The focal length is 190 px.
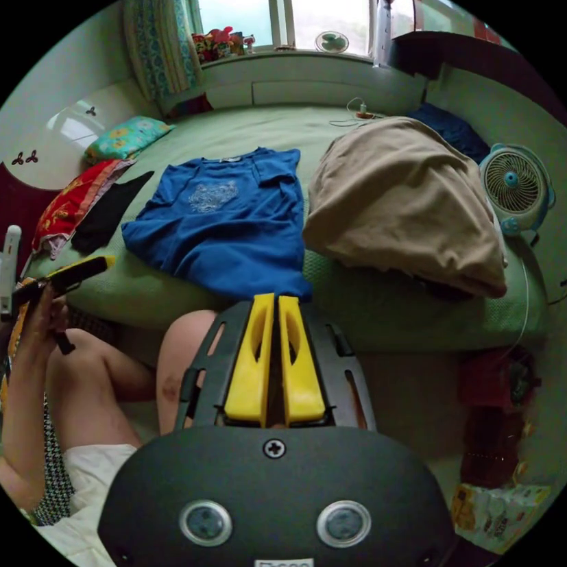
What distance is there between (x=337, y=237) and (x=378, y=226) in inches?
2.10

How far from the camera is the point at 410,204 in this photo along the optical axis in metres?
0.204

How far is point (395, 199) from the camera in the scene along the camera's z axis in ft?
0.694

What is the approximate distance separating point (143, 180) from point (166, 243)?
51.0cm

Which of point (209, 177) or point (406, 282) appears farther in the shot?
point (209, 177)

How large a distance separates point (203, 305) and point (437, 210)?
17.06 inches

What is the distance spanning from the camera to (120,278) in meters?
0.422

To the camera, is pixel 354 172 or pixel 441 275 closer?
pixel 441 275

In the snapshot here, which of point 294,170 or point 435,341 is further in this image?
point 294,170

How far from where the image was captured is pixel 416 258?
0.197 m

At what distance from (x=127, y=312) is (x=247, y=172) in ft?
1.772

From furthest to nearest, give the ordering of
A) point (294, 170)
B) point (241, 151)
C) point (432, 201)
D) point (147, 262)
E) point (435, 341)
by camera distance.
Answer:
point (241, 151) → point (294, 170) → point (147, 262) → point (435, 341) → point (432, 201)

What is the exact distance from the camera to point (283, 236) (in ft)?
1.281

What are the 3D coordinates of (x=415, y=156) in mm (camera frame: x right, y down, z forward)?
(190, -189, 206)

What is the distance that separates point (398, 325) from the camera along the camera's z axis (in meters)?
0.329

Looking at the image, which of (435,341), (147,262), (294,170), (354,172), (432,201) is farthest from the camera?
(294,170)

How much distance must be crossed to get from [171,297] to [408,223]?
454mm

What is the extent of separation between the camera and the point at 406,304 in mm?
324

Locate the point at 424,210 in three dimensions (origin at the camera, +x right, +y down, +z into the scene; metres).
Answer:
(0.179, -0.097, 0.197)

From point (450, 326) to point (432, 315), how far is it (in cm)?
5.8

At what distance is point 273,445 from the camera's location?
43 millimetres

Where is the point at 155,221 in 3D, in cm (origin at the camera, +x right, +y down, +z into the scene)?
(-35.1, -17.9, 44.7)

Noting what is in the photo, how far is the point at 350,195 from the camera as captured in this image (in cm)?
21.8
